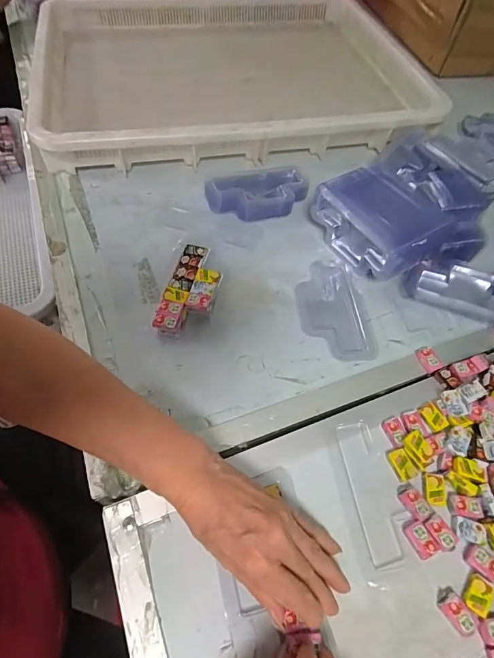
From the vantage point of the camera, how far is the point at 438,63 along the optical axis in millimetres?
801

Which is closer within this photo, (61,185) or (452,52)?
(61,185)

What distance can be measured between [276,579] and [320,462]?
0.119 metres

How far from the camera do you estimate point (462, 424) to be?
382mm

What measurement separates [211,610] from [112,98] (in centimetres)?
71.9

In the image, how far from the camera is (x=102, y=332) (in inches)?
16.55

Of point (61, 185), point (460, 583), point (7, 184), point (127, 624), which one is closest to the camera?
point (127, 624)

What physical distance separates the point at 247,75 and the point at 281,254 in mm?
413

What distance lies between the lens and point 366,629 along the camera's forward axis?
0.293 m

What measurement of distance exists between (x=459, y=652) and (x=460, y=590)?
0.040 meters

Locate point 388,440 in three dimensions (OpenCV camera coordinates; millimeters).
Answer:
(134, 106, 370)

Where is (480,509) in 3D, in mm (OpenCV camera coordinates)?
(203, 157, 340)

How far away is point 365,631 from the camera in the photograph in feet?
0.959

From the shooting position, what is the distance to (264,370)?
0.410 meters

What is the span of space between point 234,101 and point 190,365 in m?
0.546

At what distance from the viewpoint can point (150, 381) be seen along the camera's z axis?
0.392 meters

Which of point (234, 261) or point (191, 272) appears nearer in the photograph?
point (191, 272)

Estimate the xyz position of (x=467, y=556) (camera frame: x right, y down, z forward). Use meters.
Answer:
(0.182, 0.188, 0.321)

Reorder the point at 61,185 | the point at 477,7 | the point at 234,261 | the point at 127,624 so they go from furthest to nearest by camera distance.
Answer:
the point at 477,7 > the point at 61,185 > the point at 234,261 > the point at 127,624

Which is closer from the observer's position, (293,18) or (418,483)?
(418,483)

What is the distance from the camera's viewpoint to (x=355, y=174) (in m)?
0.484

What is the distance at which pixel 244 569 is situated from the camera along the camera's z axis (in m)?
0.258

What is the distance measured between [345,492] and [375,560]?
0.055 m
